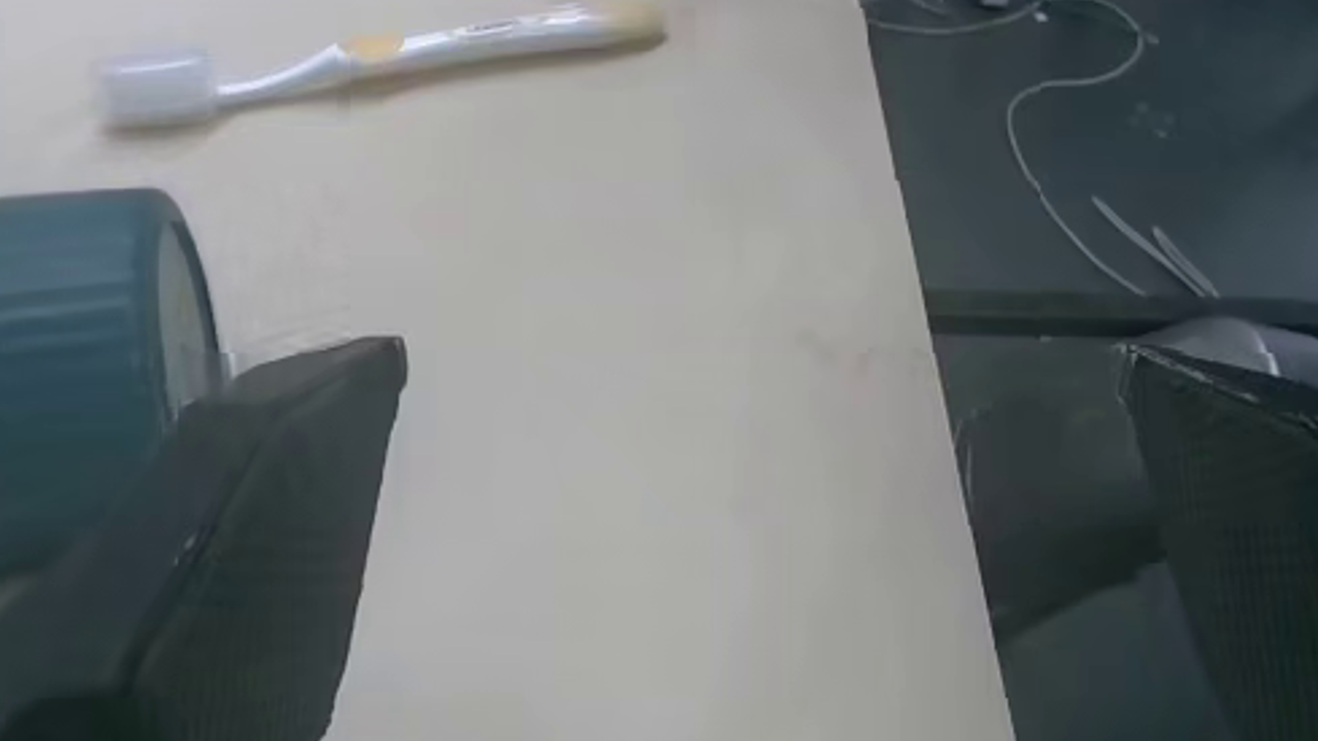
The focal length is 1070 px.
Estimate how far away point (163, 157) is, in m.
0.30
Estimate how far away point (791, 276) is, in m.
0.30
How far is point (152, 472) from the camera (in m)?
0.07
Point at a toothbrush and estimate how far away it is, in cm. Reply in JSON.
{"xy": [146, 87], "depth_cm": 28.8}
